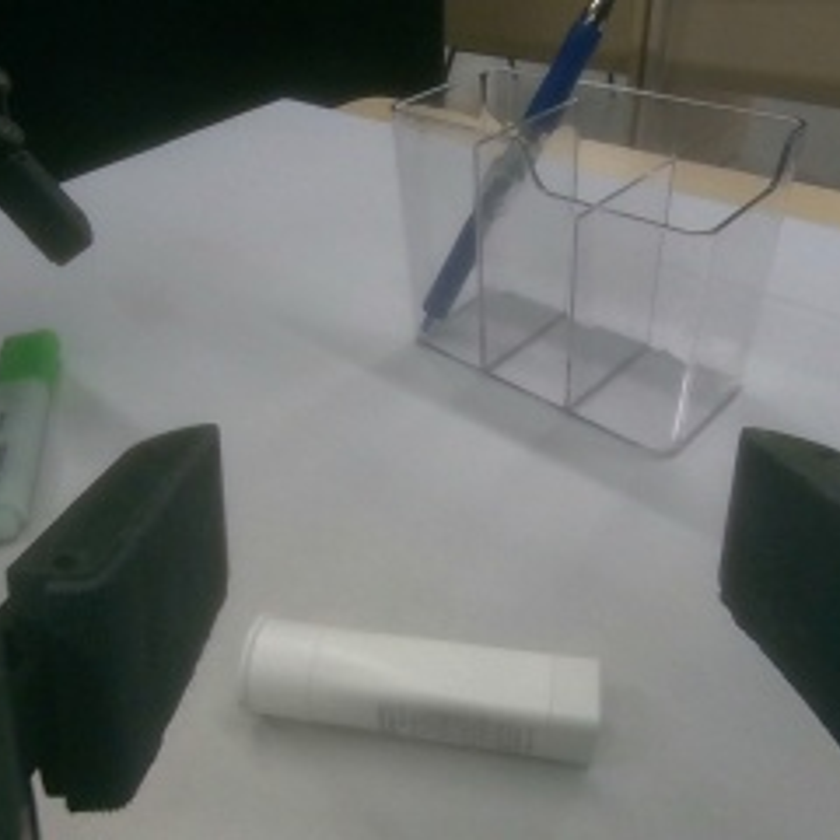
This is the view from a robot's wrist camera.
What is the true length of the white tube @ (418, 687), not its size in pixels? Roughly is fine.
roughly 9 cm
For a two-finger grasp, how wide is the white tube @ (418, 687)? Roughly is fine.
roughly 2 cm
Depth of the white tube @ (418, 687) from the viewer? Roughly is fine.
roughly 18 cm
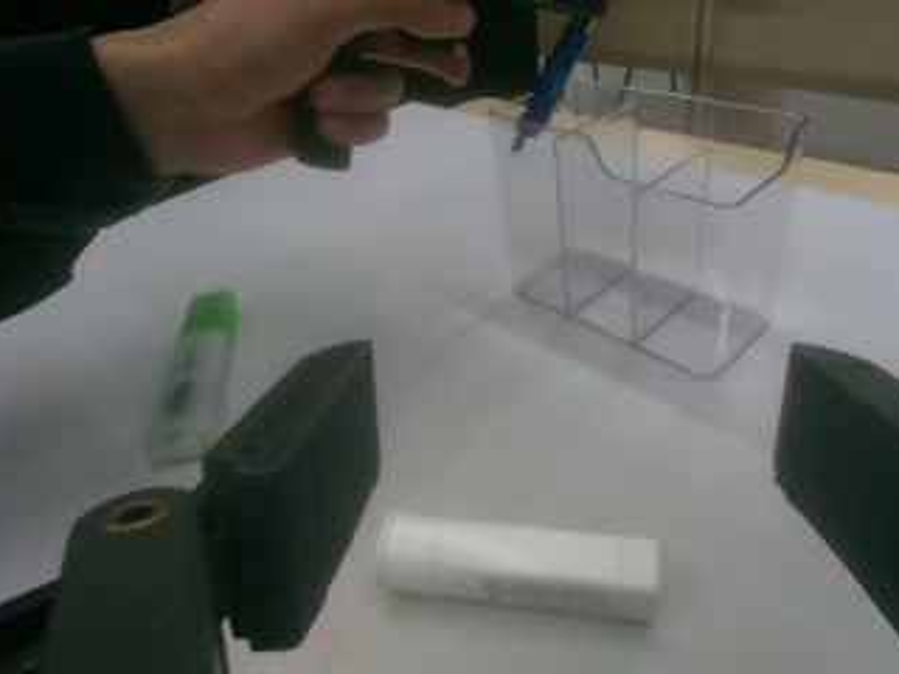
For a two-finger grasp, how wide is the green highlighter @ (192, 374)? Roughly is fine.
roughly 3 cm
Depth of the green highlighter @ (192, 374) from the viewer? Roughly is fine.
roughly 29 cm
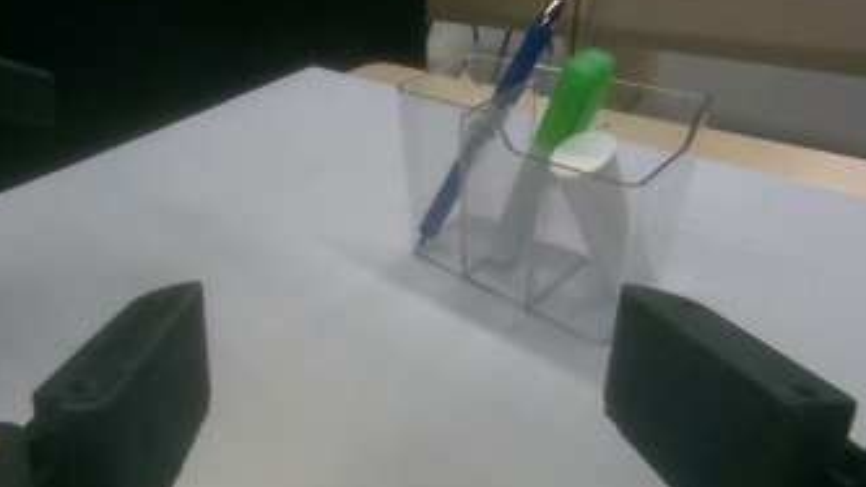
For a two-finger grasp, how wide is the green cap @ (550, 147)? Roughly is fine.
roughly 2 cm
Depth of the green cap @ (550, 147) from the viewer? Roughly is fine.
roughly 25 cm
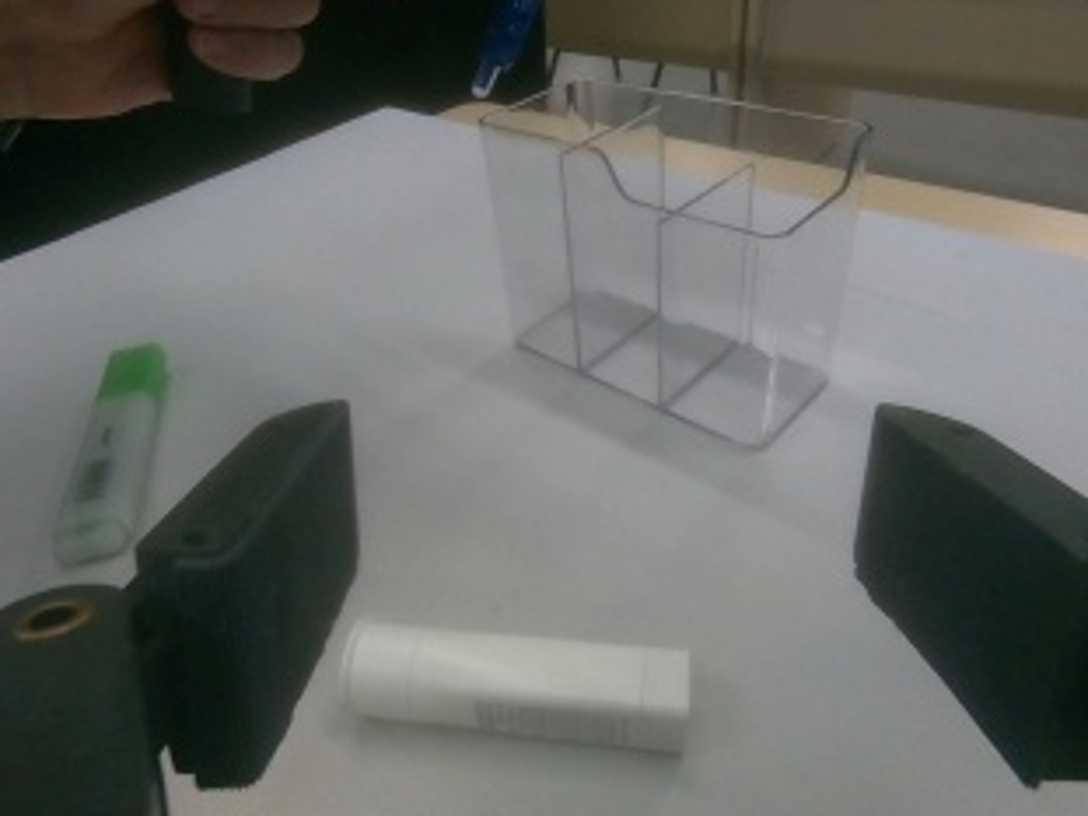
For a two-finger grasp, how wide is the organiser @ (680, 253)? Roughly is fine.
roughly 13 cm
Depth of the white tube @ (516, 688) from the viewer? Roughly is fine.
roughly 19 cm
